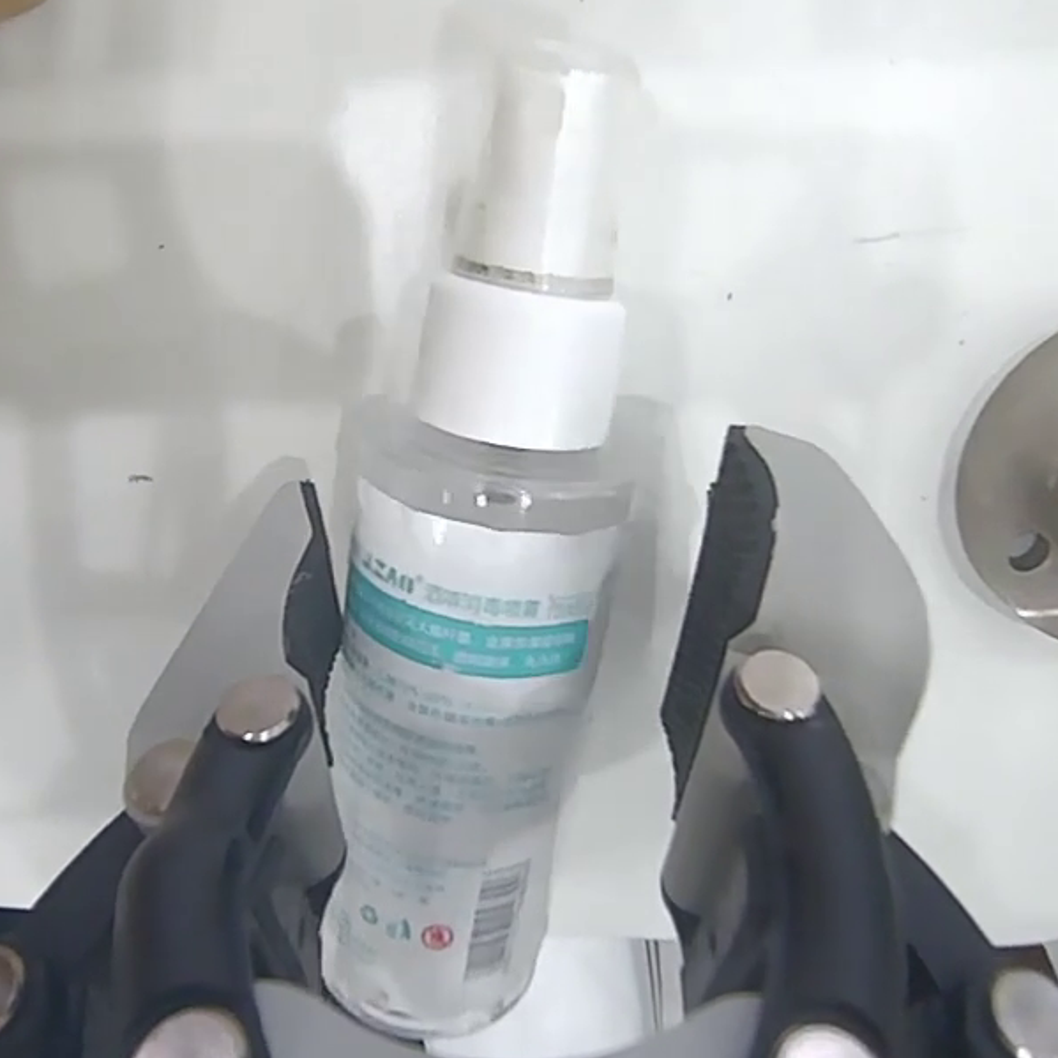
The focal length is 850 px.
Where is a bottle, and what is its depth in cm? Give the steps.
Position in the image: (493, 498)
Edges: (353, 532), (617, 548)
Apparent span = sqrt((617 - 353)**2 + (548 - 532)**2) = 264 px
Physical span ~ 3.4 cm
Distance from the camera = focal length * physical span / apparent span = 850 * 3.4 / 264 = 10.9 cm
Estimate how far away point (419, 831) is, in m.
0.116
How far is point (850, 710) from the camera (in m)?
0.090
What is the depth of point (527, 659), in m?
0.109
